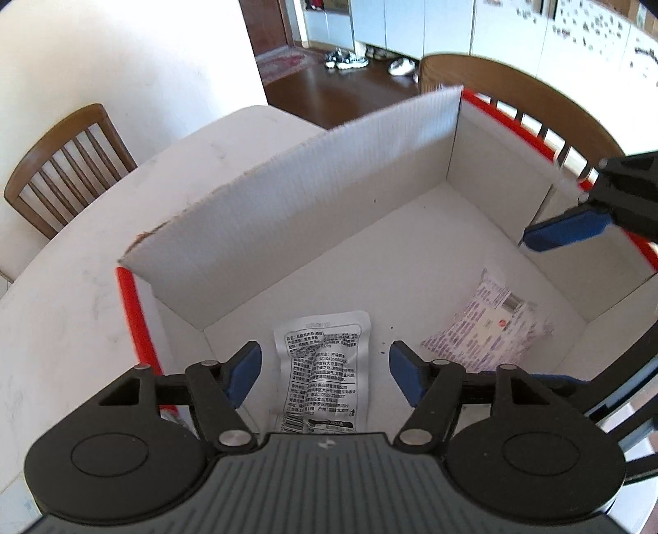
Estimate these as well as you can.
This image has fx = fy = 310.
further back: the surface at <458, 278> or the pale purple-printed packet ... The surface at <458, 278>
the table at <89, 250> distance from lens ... 31.1 centimeters
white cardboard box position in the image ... <312, 192>
